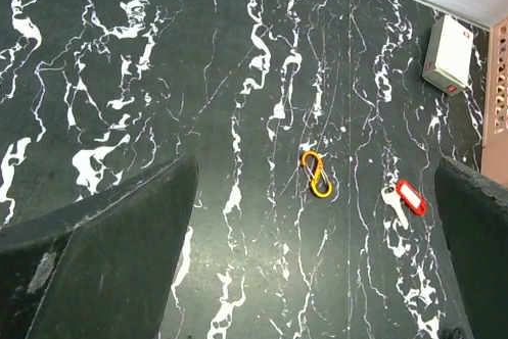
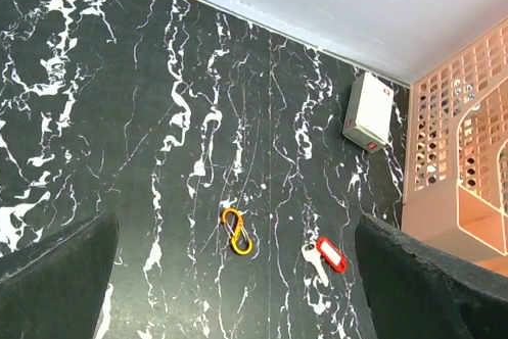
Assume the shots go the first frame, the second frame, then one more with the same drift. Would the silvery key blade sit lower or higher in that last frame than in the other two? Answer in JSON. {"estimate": "lower"}
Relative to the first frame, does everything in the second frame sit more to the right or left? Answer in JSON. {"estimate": "left"}
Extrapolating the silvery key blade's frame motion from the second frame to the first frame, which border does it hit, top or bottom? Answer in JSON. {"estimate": "top"}
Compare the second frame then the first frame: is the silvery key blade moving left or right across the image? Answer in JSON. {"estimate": "right"}
